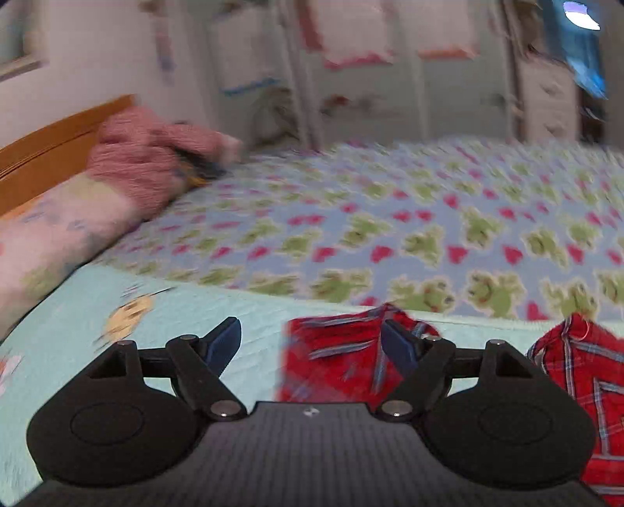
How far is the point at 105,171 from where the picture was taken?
650 millimetres

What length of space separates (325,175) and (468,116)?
1.219 meters

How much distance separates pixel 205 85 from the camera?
169.1 cm

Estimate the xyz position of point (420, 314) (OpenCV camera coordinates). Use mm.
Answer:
(95, 53, 243)

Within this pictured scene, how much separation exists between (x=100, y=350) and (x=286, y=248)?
29.2cm

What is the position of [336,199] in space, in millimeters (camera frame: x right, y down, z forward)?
(40, -99, 506)

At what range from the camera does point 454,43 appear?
109.6cm

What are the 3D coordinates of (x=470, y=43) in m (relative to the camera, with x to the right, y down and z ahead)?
(0.835, -1.135, 1.062)

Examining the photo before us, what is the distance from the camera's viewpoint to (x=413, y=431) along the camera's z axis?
4.8cm

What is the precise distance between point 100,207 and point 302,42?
57.18 inches

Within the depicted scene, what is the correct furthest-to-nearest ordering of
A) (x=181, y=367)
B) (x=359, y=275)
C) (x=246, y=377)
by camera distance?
(x=359, y=275) → (x=246, y=377) → (x=181, y=367)

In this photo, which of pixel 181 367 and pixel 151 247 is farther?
pixel 151 247

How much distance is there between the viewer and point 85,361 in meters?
0.262

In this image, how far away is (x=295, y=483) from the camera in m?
0.036

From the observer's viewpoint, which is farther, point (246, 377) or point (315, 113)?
point (315, 113)

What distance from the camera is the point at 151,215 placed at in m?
0.715

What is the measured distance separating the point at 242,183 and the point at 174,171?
0.240 m

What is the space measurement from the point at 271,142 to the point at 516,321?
187.3 cm

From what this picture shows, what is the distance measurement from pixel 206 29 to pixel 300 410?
224.5cm

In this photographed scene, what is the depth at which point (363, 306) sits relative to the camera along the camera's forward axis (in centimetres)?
26.6

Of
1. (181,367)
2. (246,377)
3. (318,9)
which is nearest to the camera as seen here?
(181,367)

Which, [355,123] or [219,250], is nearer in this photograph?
[219,250]

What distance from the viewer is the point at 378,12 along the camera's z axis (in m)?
1.132
